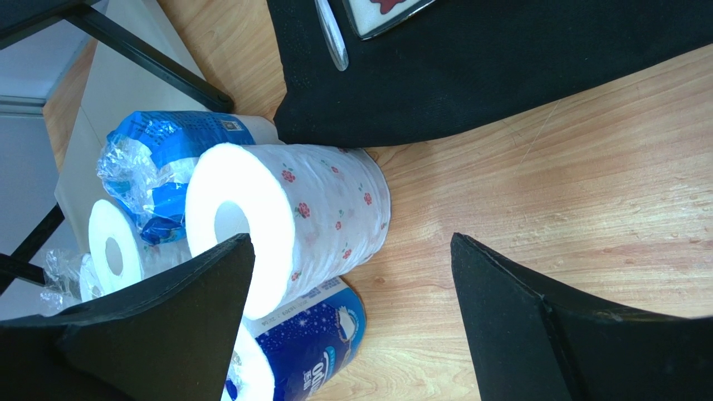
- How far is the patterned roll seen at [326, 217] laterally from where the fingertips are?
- 0.015 metres left.
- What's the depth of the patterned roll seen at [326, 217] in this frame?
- 0.221 metres.
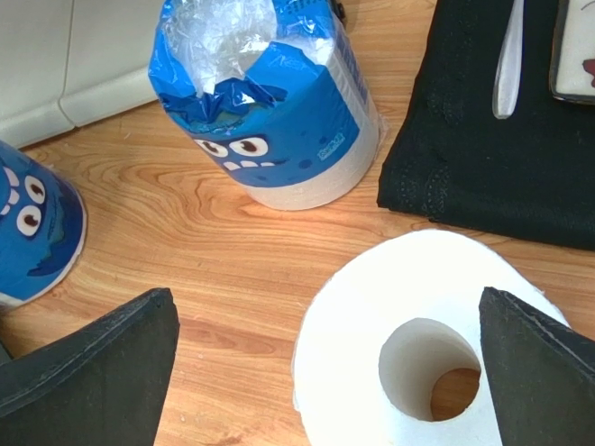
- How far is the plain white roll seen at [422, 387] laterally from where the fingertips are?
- 0.044 metres right.
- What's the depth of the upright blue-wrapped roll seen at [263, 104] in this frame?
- 0.292 metres.
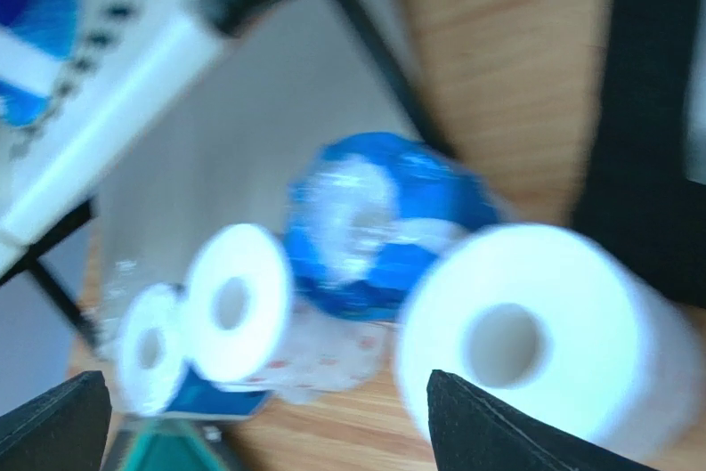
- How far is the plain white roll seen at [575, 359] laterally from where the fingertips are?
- 0.124 metres right.
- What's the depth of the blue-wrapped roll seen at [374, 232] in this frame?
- 0.303 metres.
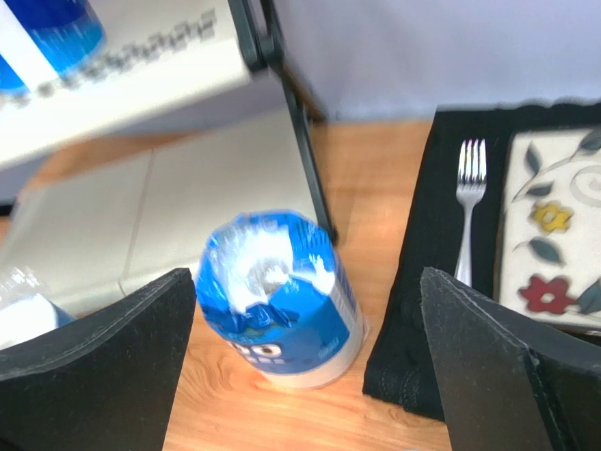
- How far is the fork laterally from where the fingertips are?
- 0.160 metres right.
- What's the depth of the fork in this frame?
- 0.438 metres.
